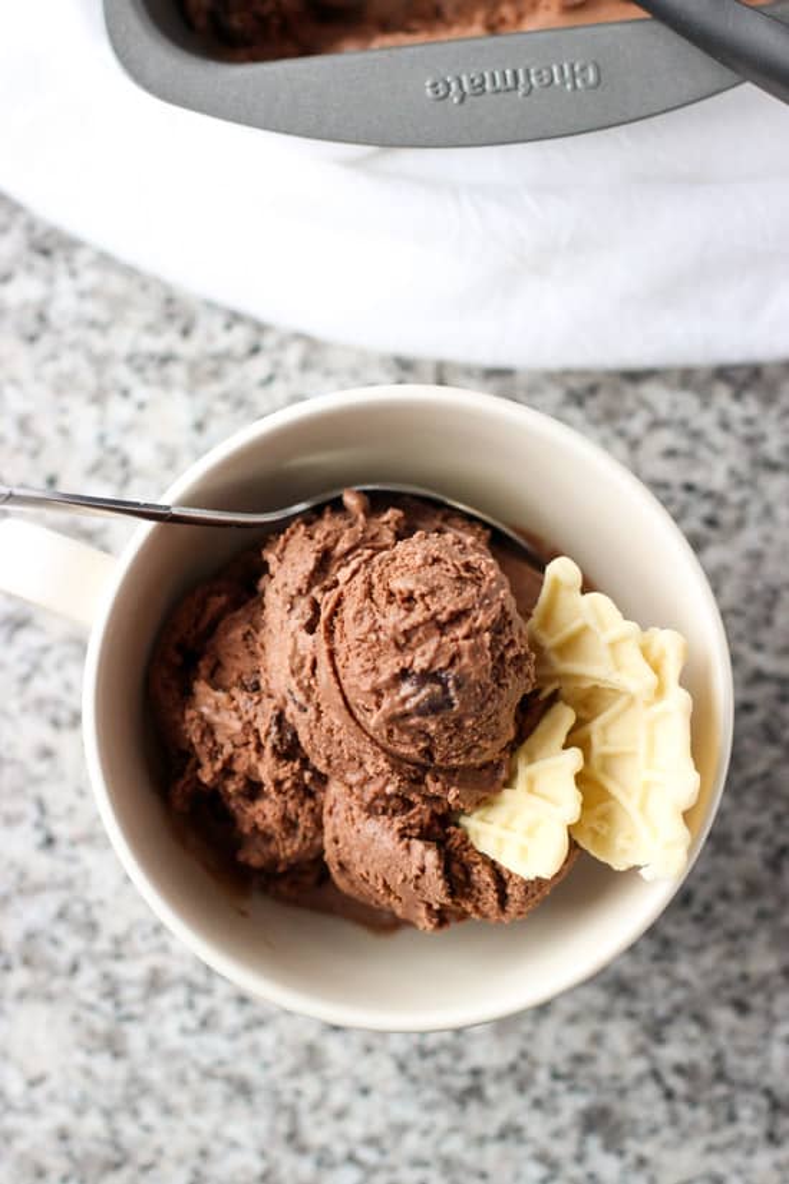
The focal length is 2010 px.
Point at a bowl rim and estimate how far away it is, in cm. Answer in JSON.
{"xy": [306, 998], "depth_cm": 35.2}
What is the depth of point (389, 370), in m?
0.421
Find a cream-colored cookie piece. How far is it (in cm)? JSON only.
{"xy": [640, 769], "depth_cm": 34.7}
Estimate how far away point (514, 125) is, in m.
0.393
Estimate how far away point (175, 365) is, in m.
0.423
